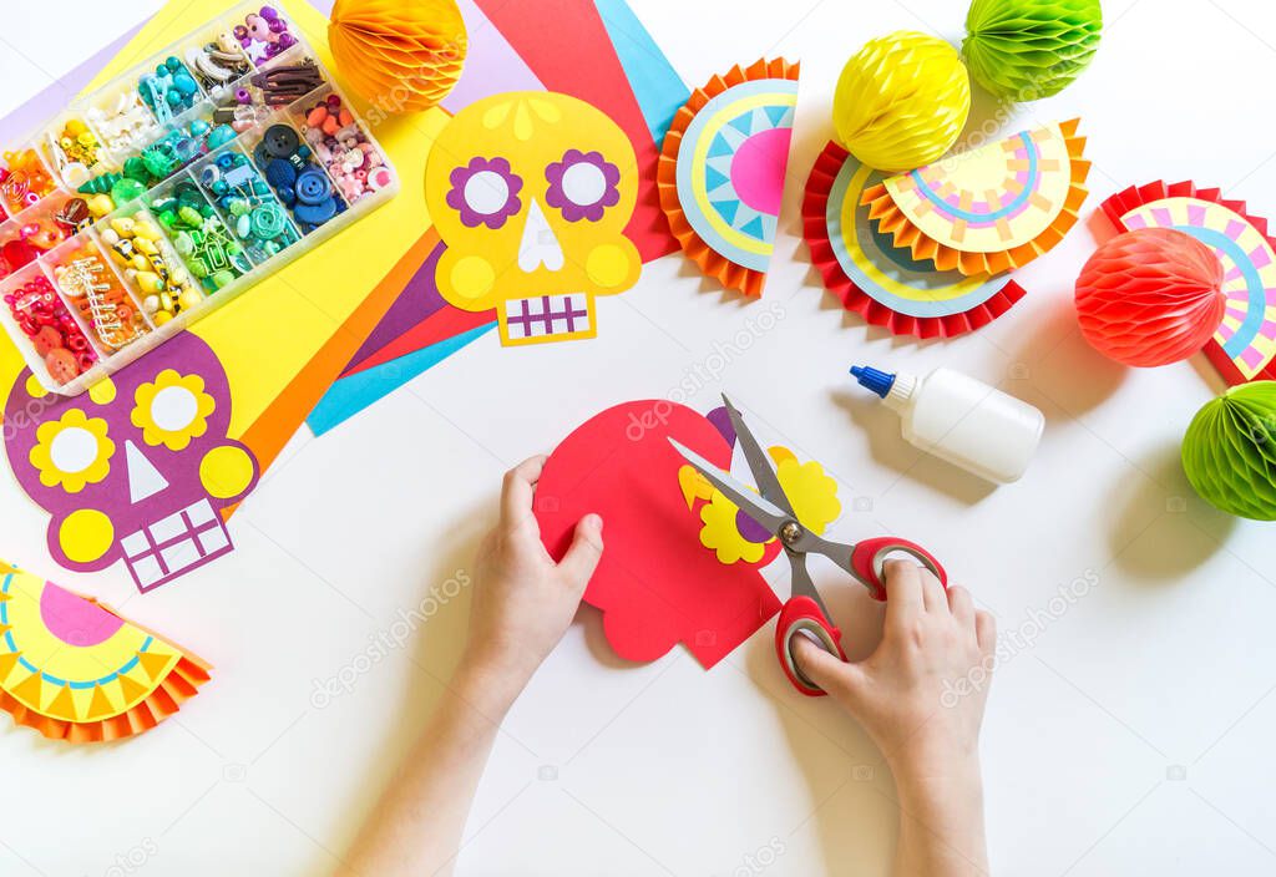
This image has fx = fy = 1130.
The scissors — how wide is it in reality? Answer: 3.2 in
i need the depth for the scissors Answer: 23.8 in
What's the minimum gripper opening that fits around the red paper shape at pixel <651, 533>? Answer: 4.3 in
